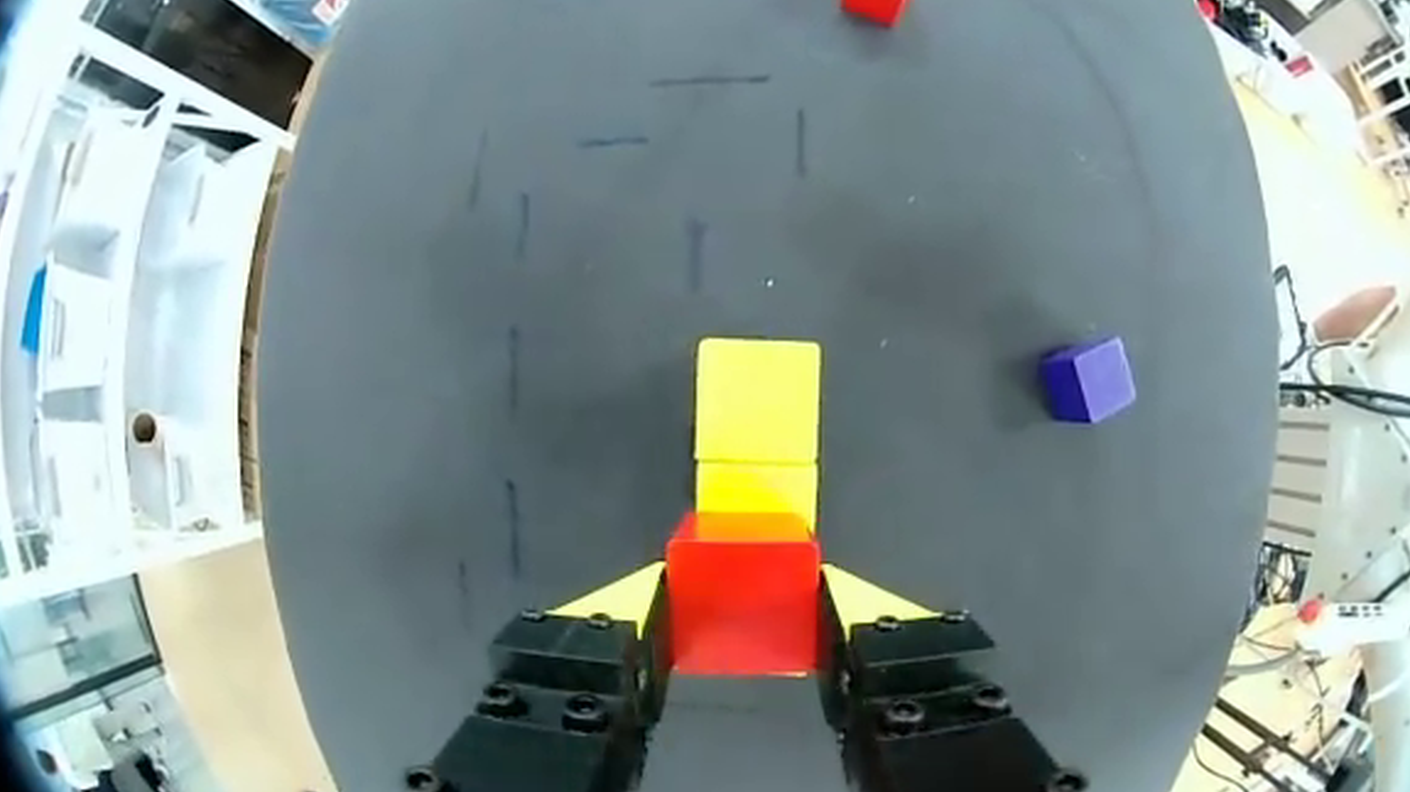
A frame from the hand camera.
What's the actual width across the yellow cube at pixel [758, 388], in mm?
about 30 mm
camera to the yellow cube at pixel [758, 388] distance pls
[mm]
about 128 mm
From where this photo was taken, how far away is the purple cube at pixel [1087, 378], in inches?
about 7.0 in
